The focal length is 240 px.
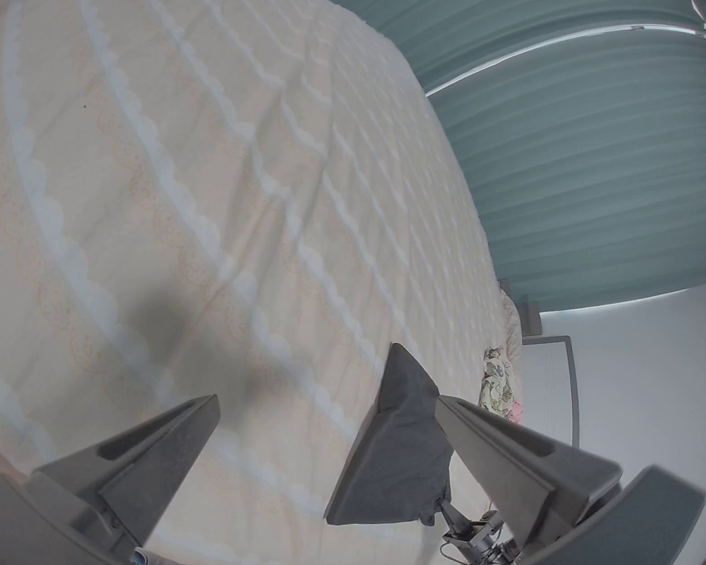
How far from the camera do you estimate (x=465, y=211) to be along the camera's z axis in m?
0.87

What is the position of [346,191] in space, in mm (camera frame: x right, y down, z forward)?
(-6, -103, 257)

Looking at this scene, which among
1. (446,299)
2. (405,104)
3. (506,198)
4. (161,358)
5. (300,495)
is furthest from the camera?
(506,198)

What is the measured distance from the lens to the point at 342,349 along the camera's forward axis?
215 mm

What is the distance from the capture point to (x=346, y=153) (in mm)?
273

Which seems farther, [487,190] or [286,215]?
[487,190]

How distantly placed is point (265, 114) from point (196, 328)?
19.3 cm

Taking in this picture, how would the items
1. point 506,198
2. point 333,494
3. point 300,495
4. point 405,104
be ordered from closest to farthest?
point 300,495 < point 333,494 < point 405,104 < point 506,198

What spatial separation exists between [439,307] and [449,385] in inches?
6.22

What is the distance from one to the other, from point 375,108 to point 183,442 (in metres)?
0.52

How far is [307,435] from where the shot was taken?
6.51 inches

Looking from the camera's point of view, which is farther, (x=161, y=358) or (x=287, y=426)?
(x=287, y=426)

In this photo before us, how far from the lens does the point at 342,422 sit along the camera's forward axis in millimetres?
199

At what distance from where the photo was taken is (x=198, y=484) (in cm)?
9.4

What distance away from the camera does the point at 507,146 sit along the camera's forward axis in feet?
3.79

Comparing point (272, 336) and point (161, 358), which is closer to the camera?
point (161, 358)

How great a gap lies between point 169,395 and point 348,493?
0.603ft

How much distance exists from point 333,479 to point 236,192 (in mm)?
258

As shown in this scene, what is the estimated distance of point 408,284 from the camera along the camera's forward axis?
34.2 cm

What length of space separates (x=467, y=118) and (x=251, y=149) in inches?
59.99

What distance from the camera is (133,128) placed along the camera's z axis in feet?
0.31

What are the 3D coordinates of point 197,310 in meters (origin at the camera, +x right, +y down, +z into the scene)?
(-0.091, 0.016, 0.121)

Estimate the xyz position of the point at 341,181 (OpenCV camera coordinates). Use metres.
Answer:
(-0.011, -0.114, 0.253)
